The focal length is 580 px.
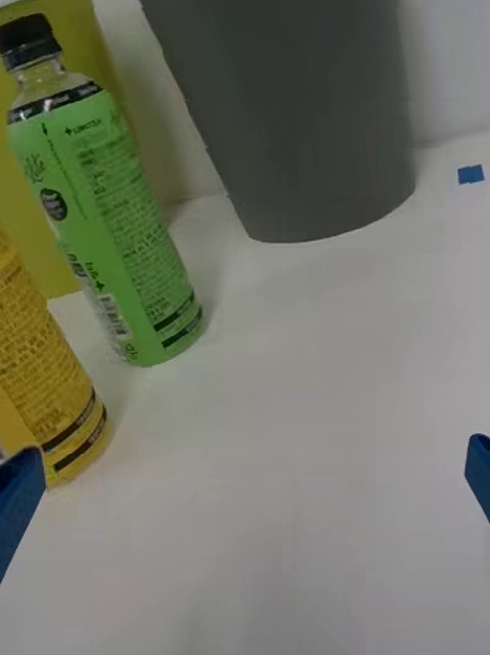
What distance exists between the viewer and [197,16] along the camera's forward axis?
36.7 centimetres

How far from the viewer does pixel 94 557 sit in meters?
0.25

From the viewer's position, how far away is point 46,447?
0.28 metres

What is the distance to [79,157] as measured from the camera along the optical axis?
30.0 centimetres

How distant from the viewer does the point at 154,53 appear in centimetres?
55.7

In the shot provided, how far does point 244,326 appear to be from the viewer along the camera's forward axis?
373mm

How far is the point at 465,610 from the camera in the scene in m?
0.18

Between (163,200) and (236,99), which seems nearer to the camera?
(236,99)

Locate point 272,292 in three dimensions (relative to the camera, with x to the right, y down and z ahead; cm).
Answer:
(1.9, -2.4, 40.0)

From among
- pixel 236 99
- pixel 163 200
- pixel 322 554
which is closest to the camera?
pixel 322 554

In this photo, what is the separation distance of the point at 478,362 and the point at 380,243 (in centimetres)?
15.8

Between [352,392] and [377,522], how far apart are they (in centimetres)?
7.7

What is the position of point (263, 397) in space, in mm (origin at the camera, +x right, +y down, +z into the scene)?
(10, 36, 307)

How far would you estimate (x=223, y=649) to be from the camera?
0.656 feet

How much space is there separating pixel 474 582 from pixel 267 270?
27.8cm

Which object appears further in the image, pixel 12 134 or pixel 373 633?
pixel 12 134

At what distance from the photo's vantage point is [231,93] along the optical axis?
0.40m

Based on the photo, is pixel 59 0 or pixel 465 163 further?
pixel 465 163

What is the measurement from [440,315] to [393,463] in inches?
4.23

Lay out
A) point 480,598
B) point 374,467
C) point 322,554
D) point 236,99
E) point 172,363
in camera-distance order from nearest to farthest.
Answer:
point 480,598 → point 322,554 → point 374,467 → point 172,363 → point 236,99

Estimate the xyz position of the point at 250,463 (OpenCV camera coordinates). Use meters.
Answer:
(0.002, 0.062, 0.270)

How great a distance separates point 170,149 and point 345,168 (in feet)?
0.87

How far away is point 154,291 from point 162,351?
0.134ft
